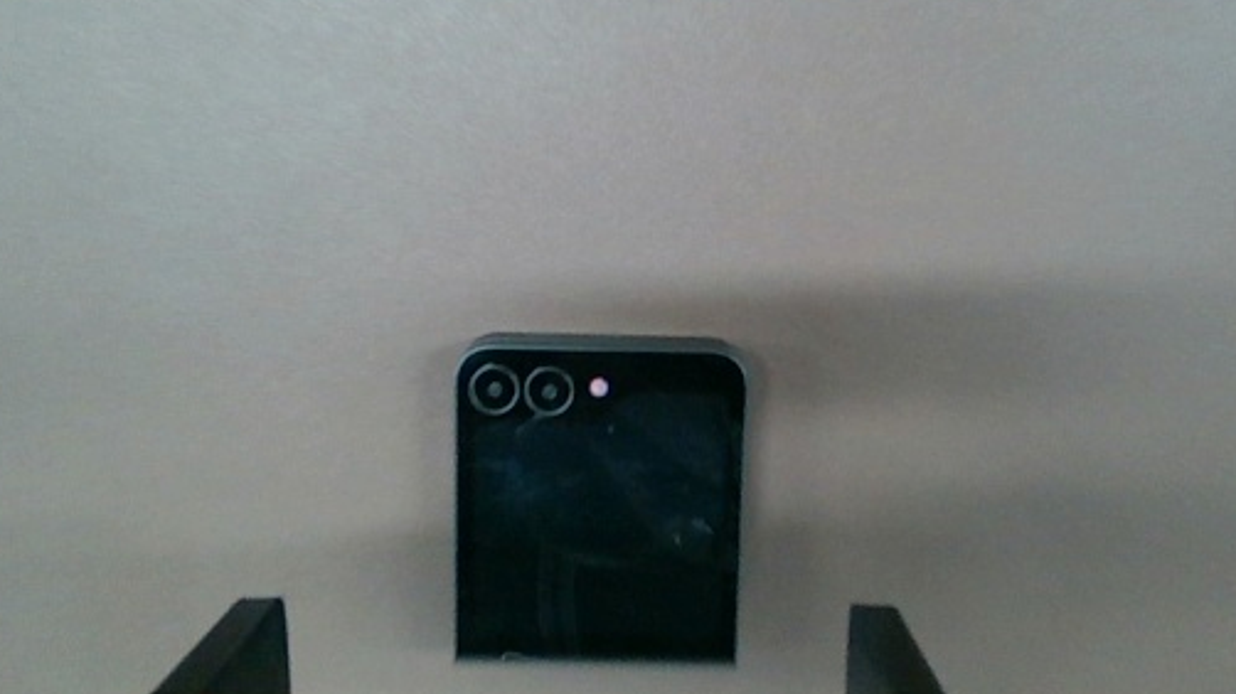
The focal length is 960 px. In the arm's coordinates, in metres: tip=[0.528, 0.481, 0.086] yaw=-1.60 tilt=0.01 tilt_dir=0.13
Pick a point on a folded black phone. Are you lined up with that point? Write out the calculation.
Folded black phone: at (597, 500)
Going straight down, the gripper lands at: (594, 485)
Gap right in the picture ≈ 0.000 m
Gap up in the picture ≈ -0.004 m
Picture right, in the arm's axes = (cos(yaw), sin(yaw)) = (cos(-1.60), sin(-1.60)) = (-0.029, -1.000)
Picture up, in the arm's axes = (-sin(yaw), cos(yaw)) = (1.000, -0.029)
Move = gap right × picture right + gap up × picture up = 0.000 × (-0.029, -1.000) + (-0.004) × (1.000, -0.029) = (-0.004, 0.000) m
Goal = tip + move = (0.528, 0.481) + (-0.004, 0.000) = (0.524, 0.481) m
Length of the move = √((-0.004)² + 0.000²) = 0.004 m
Lined up (within 0.02 m)? 0.004 < 0.02, so yes
